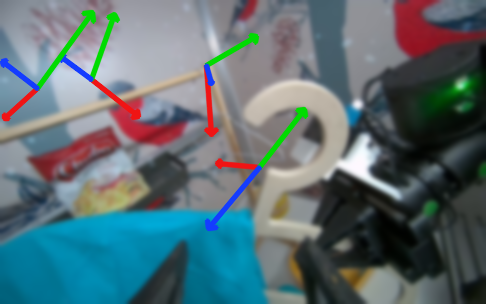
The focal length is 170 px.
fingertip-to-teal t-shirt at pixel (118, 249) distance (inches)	4.5
